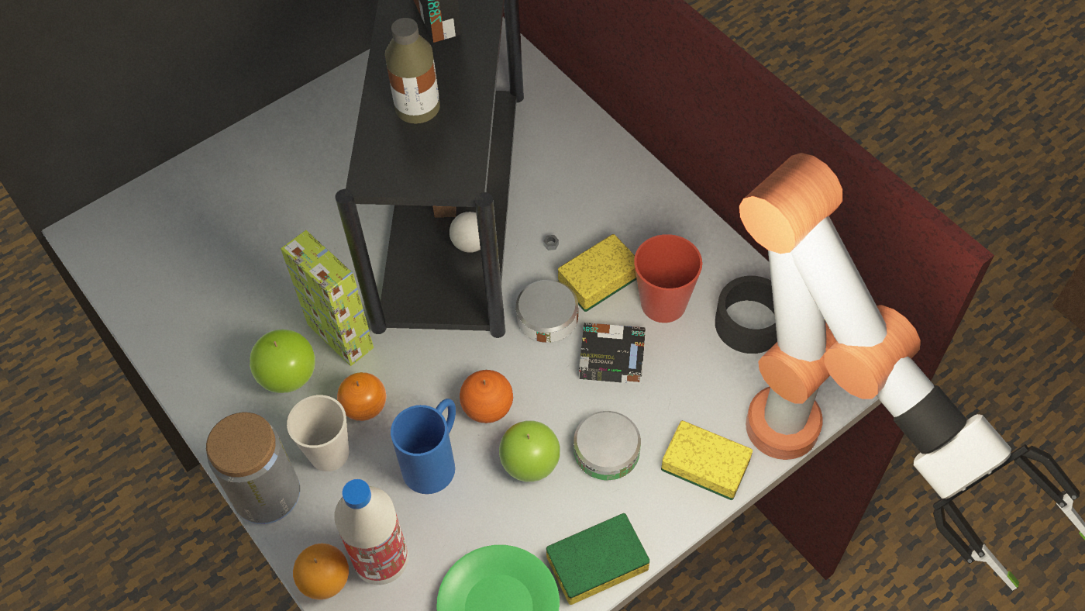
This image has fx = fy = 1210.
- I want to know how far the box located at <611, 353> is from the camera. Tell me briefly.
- About 1.60 meters.
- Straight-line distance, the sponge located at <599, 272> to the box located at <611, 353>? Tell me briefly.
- It's about 0.12 meters.
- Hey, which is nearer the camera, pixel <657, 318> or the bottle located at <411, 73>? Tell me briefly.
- The bottle located at <411, 73> is nearer the lens.
